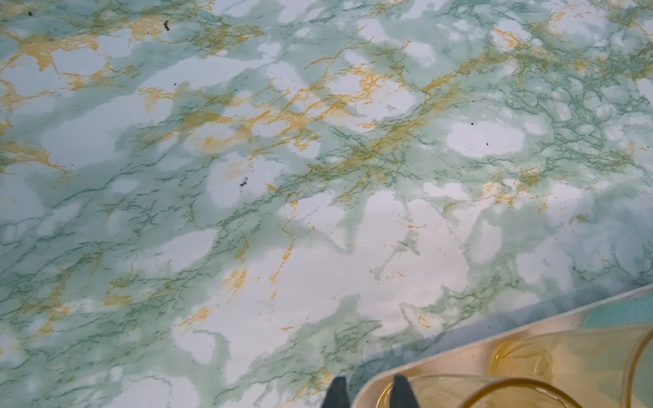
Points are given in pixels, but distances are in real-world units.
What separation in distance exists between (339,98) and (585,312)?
284 millimetres

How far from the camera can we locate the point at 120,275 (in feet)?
0.908

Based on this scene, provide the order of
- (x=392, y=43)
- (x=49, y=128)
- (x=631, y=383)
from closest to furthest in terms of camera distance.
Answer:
(x=631, y=383), (x=49, y=128), (x=392, y=43)

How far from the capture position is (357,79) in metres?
0.348

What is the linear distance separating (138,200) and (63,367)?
11.2cm

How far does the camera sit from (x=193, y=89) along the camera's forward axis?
326 mm

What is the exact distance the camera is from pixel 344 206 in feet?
1.016

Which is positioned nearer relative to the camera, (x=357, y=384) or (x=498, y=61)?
(x=357, y=384)

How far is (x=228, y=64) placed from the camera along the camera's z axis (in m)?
0.337

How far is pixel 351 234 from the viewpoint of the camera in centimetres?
30.4

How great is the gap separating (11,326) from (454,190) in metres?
0.342

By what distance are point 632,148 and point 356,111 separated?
30.7 centimetres

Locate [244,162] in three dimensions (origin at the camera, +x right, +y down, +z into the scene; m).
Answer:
(-0.066, -0.034, 0.311)

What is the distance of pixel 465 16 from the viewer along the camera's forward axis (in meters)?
0.391

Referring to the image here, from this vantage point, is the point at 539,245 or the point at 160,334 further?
the point at 539,245

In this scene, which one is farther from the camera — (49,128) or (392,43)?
(392,43)

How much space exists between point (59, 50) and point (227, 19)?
0.139 meters

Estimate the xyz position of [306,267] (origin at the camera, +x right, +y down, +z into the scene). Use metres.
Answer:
(-0.014, 0.046, 0.292)

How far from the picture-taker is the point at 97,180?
0.964ft

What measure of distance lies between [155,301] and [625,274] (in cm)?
40.6

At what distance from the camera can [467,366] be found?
0.278 m

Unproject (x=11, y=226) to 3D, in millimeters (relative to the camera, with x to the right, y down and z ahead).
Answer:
(-219, 14, 278)

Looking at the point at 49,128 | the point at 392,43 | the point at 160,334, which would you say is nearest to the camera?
the point at 160,334
